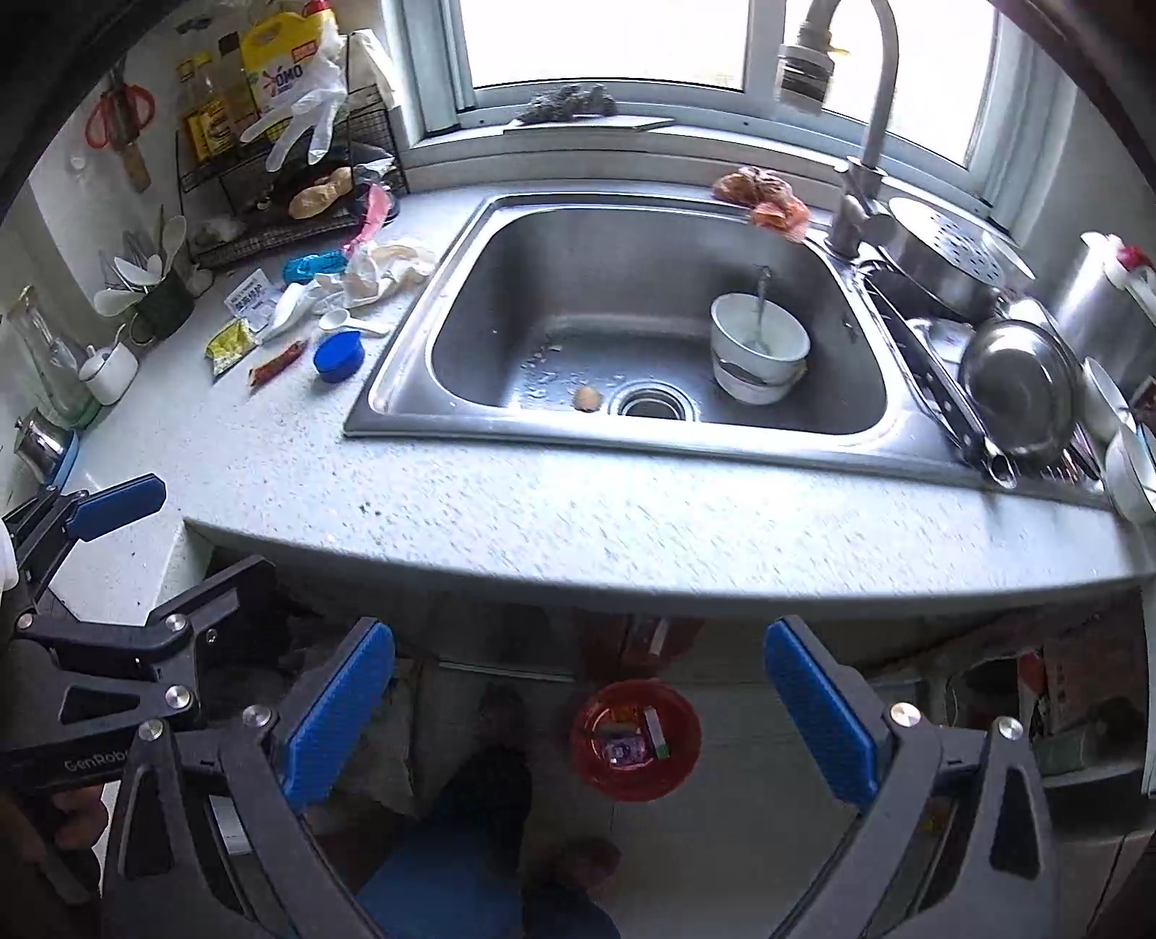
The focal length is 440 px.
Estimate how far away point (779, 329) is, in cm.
47.4
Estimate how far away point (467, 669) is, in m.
0.885
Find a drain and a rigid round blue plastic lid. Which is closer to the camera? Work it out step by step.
Drain: at (644, 399), depth ≈ 54.7 cm
Rigid round blue plastic lid: at (339, 357), depth ≈ 29.6 cm
Compare the depths: 29.6 < 54.7
Closer: rigid round blue plastic lid
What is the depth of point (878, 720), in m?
0.063
